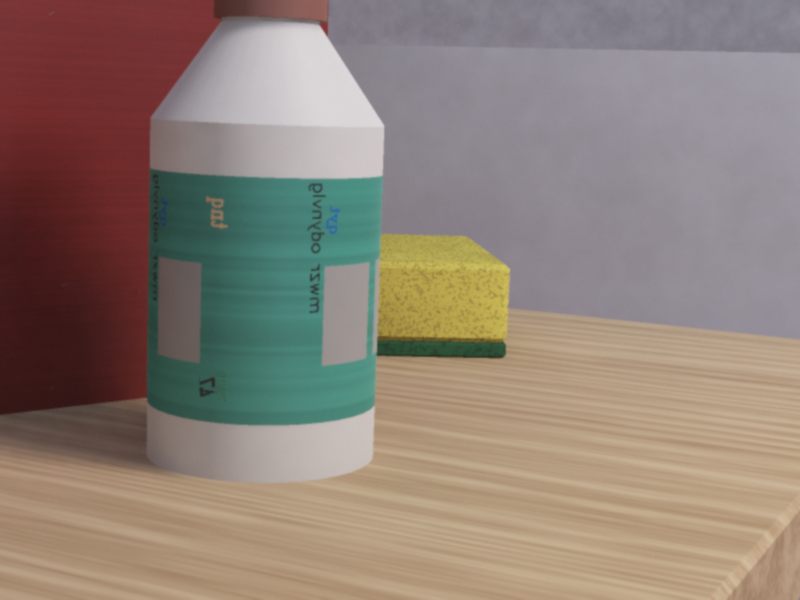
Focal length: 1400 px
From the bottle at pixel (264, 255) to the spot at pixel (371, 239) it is three centimetres.
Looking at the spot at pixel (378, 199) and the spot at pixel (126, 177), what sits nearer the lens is the spot at pixel (378, 199).
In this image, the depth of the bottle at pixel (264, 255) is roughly thirty-five centimetres.
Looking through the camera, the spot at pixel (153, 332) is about thirty-seven centimetres away.
